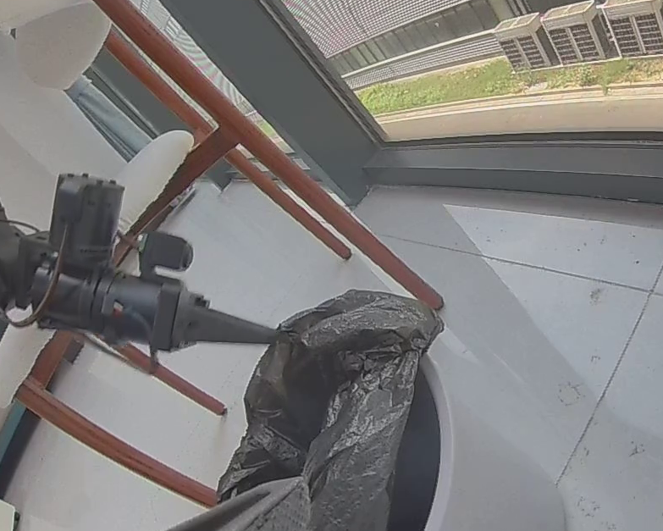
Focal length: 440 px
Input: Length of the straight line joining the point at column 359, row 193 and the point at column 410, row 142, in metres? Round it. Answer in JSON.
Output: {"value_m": 0.18}
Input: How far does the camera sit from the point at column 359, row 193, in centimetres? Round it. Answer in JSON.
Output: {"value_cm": 109}
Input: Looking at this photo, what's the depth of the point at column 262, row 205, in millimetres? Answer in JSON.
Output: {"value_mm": 1686}
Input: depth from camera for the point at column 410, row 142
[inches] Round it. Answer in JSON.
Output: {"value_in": 39}
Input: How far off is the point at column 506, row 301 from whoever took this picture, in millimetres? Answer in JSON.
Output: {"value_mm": 575}
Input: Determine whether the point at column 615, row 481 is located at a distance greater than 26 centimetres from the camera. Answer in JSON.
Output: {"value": true}
